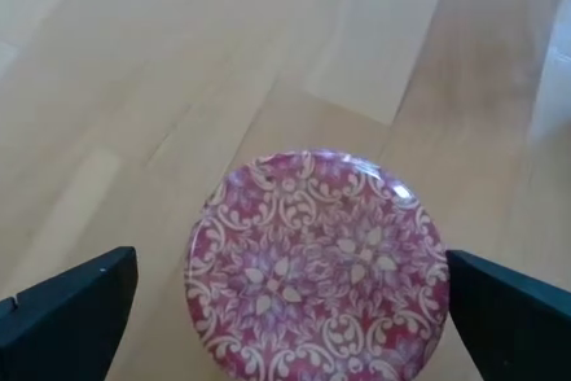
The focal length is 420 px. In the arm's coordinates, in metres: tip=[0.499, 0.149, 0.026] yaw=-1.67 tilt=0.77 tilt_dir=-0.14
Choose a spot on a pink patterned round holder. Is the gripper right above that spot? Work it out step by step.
Pink patterned round holder: at (317, 271)
Going straight down, the gripper lands at: (287, 266)
Error right in the picture ~ 0.006 m
Error up in the picture ~ -0.003 m
Picture right, in the arm's axes = (cos(yaw), sin(yaw)) = (cos(-1.67), sin(-1.67)) = (-0.099, -0.995)
Picture up, in the arm's axes = (-sin(yaw), cos(yaw)) = (0.995, -0.099)
Move = error right * picture right + error up * picture up = 0.006 * (-0.099, -0.995) + (-0.003) * (0.995, -0.099) = (-0.004, -0.006) m
Goal = tip + move = (0.499, 0.149) + (-0.004, -0.006) = (0.495, 0.143) m
Distance to move = sqrt((-0.004)**2 + (-0.006)**2) = 0.007 m
Lined up (within 0.02 m)? 0.007 < 0.02, so yes
